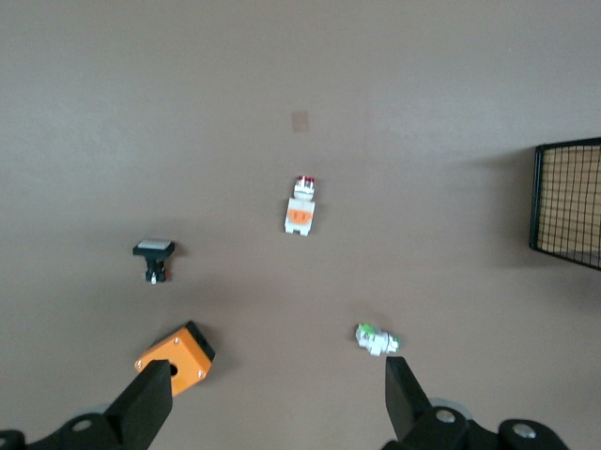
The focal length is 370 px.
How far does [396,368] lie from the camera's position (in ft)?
0.450

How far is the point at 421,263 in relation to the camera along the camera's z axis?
558 mm

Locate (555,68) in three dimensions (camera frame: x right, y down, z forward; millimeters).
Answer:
(358, -228, 513)

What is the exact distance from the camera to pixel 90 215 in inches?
21.25

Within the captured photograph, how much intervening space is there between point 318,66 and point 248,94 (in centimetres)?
10.7

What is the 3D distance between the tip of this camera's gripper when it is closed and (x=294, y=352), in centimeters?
43.6

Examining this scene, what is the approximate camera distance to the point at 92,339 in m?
0.571

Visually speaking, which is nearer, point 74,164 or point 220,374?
point 74,164

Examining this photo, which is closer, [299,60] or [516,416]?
[299,60]

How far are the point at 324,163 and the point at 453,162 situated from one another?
0.189 m

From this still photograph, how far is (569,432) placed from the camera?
60.5cm

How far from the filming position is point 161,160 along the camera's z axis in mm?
528

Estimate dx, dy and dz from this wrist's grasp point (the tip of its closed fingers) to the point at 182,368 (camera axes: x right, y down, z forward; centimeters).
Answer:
(-16.0, 13.5, 34.6)

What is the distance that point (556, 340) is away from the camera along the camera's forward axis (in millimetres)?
580

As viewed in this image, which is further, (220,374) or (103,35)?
(220,374)

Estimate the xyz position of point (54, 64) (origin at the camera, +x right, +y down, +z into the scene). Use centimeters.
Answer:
(-34.8, -23.1, 50.5)

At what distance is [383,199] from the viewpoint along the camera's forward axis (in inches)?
21.30

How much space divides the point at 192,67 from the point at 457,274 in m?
0.496

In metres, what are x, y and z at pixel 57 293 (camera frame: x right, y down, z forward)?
(-0.380, 0.101, 0.559)

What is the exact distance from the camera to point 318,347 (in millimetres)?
578

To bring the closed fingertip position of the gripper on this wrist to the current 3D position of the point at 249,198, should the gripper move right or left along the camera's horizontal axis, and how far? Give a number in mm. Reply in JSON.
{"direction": "left", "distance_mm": 70}

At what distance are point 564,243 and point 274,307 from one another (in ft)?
1.457

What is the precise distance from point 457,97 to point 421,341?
1.229ft

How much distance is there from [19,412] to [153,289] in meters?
0.311

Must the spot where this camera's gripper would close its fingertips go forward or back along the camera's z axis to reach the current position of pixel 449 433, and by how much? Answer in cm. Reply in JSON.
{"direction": "back", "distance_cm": 6.7}
